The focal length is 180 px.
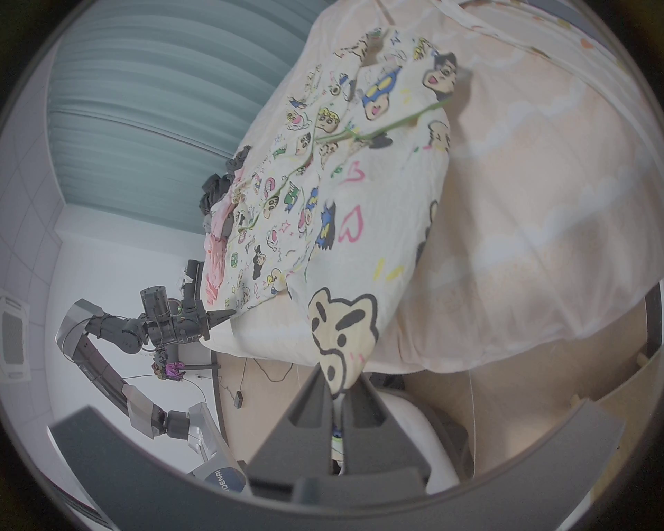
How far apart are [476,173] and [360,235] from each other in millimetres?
94

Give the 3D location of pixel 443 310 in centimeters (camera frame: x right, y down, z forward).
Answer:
(7.3, 2.9, 10.4)

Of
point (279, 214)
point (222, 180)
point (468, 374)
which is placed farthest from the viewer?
point (222, 180)

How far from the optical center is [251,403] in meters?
1.222

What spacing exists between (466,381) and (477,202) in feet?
1.656

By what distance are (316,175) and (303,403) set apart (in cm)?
24.7

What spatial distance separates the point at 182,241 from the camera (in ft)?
7.234

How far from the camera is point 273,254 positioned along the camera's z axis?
28.9 centimetres

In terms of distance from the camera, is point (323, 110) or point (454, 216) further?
point (323, 110)

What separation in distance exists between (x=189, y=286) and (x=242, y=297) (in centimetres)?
253.0

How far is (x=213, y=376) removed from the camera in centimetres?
204.1

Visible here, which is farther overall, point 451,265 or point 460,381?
point 460,381

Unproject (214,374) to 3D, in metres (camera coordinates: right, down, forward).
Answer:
(-1.708, 1.587, 2.068)

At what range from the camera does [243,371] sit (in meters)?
1.415

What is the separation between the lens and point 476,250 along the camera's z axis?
9.2 centimetres

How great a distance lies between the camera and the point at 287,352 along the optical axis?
23.8cm

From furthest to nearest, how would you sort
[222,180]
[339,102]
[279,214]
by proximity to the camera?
[222,180]
[279,214]
[339,102]

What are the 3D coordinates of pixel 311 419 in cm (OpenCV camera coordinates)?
(-0.9, 6.8, 6.4)

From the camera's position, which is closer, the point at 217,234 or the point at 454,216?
the point at 454,216

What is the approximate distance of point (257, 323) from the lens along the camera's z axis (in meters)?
0.301

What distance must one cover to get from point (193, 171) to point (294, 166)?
79.45 inches

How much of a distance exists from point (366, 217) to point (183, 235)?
3147 millimetres

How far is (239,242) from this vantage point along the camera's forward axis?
17.15 inches
